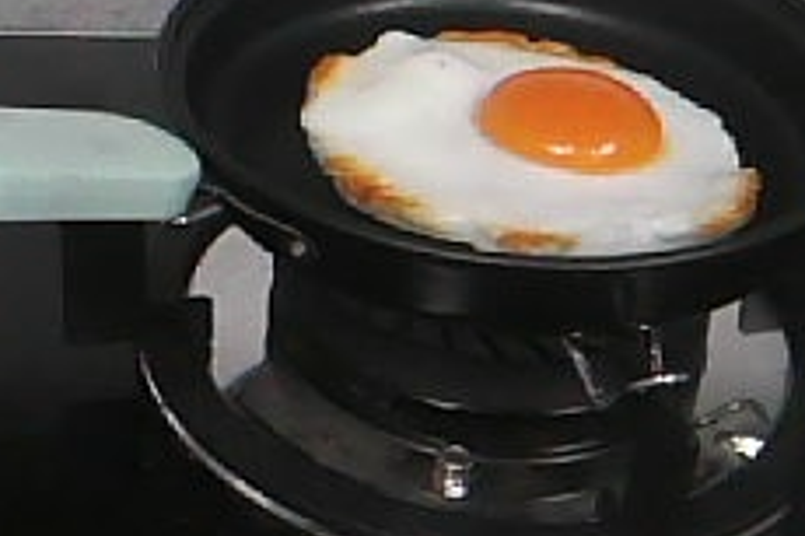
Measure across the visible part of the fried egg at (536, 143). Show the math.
True size ≈ 9.9 cm
Endpoints: (309, 143), (733, 143)
Size in the image = 733 − 309 = 424 px
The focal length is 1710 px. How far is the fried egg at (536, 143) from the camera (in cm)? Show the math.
Depth = focal length × true size ÷ size in the image = 1710 × 9.9 ÷ 424 = 39.9 cm
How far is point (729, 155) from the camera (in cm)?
39.7
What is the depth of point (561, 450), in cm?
39.0
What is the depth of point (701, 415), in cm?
41.2
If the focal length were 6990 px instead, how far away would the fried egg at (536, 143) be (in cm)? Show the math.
Depth = focal length × true size ÷ size in the image = 6990 × 9.9 ÷ 424 = 163.2 cm
